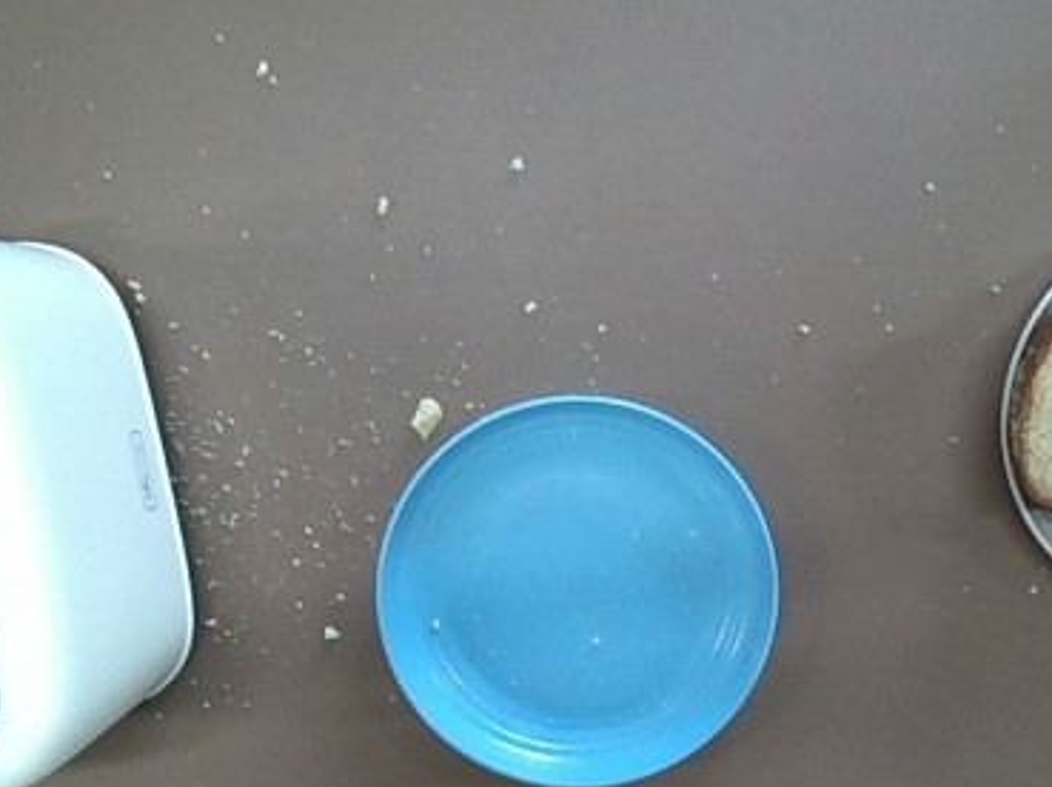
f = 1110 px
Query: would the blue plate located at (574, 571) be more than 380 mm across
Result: no
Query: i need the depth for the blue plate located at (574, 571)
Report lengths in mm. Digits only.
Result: 561
